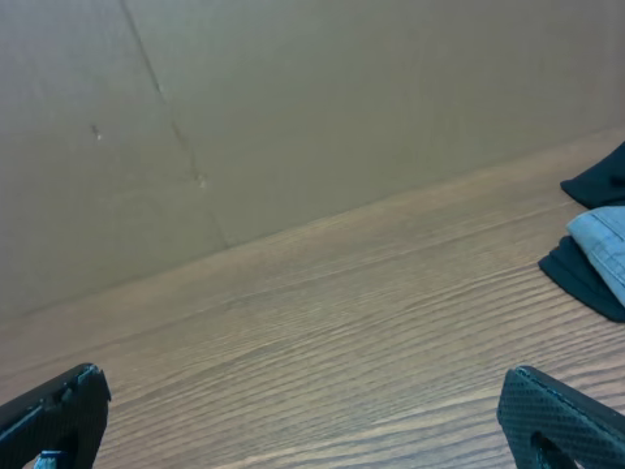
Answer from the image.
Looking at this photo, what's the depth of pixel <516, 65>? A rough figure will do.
About 58cm.
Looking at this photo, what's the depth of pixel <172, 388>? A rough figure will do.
About 40cm.
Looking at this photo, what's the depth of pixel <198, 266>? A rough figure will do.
About 63cm.
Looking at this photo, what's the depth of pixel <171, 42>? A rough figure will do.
About 53cm.
